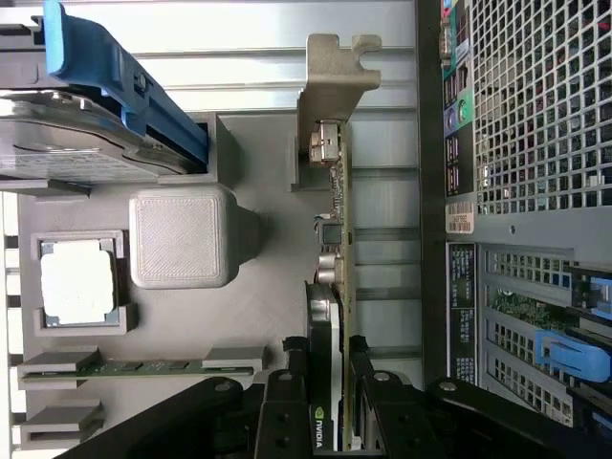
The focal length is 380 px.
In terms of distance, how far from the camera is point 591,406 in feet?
0.38

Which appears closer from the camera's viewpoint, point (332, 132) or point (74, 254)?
point (332, 132)

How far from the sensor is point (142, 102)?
12.1 cm

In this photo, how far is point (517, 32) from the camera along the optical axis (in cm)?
15.1

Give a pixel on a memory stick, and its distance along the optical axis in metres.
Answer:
[143, 366], 0.235 metres

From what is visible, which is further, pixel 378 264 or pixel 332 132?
pixel 378 264

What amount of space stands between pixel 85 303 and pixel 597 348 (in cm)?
25.4

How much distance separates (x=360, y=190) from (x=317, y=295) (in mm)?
118

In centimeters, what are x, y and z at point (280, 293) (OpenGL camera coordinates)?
(-1.6, -3.9, -24.8)

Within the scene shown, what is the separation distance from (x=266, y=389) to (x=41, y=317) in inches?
8.07

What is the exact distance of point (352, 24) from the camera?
24.7cm

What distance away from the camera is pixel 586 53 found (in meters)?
0.12

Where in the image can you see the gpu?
[337,206]

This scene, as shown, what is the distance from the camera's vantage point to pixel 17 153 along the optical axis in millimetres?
141

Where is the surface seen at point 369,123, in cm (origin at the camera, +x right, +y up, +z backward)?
(4.3, 7.3, -24.9)

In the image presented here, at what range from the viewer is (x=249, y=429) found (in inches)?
3.80

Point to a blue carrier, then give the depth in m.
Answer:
(115, 72), 0.100 m

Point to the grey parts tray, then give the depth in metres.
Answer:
[258,316], 0.248 metres

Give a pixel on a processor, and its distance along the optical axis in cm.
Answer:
(78,282), 23.1 cm

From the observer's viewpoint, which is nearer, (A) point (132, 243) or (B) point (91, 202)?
(A) point (132, 243)

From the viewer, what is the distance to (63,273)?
230mm

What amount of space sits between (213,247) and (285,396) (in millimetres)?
44
